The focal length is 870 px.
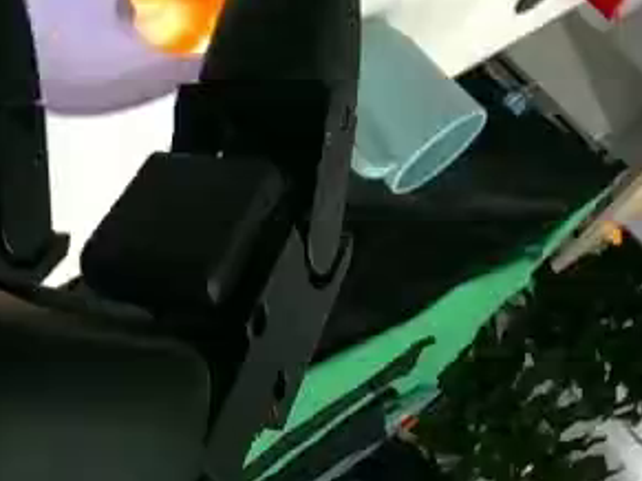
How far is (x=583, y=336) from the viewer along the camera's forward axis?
4.30 m

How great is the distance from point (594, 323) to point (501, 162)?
3237 millimetres

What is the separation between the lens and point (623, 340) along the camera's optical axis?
4.24m

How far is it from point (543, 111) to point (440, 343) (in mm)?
383

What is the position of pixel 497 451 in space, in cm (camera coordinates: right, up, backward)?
(84.6, -101.9, -443.6)

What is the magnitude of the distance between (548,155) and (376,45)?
74.7 cm

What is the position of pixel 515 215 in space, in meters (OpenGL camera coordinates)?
(0.254, 0.036, -1.180)

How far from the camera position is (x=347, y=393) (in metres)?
1.20

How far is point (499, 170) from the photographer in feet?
3.95

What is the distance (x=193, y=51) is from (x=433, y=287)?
2.361 ft

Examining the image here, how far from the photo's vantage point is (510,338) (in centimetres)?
446.8

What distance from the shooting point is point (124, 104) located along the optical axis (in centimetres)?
39.7

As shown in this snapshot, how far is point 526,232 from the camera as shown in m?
1.18

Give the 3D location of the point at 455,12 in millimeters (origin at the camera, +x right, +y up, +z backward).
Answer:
(101, 173, -655)

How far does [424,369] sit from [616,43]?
3.617 ft

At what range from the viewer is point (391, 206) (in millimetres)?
1123

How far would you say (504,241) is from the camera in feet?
3.80
